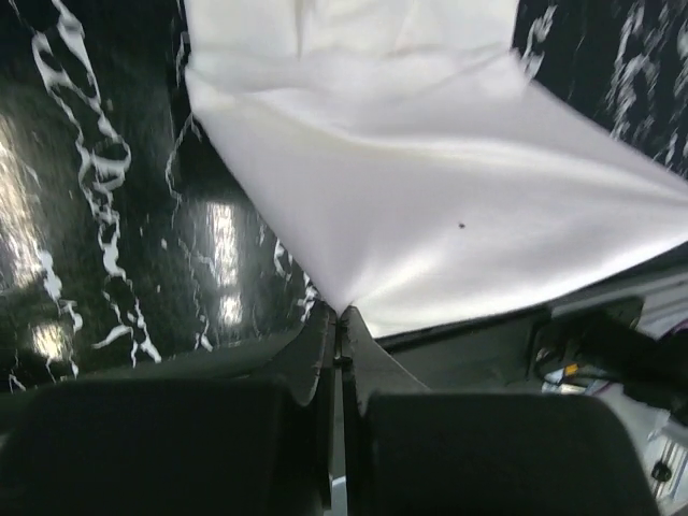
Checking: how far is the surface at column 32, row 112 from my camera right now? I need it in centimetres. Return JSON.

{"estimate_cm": 21.3}

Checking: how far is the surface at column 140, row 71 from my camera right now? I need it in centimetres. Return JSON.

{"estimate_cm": 22.8}

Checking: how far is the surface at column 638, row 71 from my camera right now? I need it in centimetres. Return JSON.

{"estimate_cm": 40.8}

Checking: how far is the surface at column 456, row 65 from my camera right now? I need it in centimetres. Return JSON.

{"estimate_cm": 29.7}

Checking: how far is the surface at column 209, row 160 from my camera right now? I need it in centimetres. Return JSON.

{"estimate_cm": 25.8}

